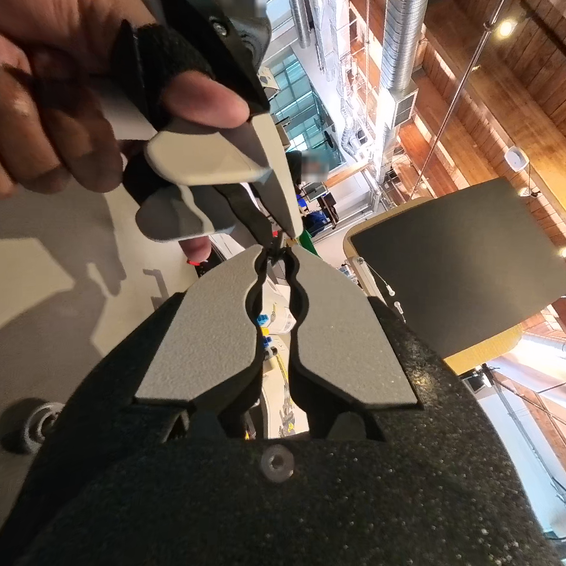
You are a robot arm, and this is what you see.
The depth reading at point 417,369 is 2.9 inches.
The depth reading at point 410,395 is 2.7 inches.
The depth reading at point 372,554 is 1.7 inches.
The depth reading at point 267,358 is 8.0 inches.
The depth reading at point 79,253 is 6.4 inches.
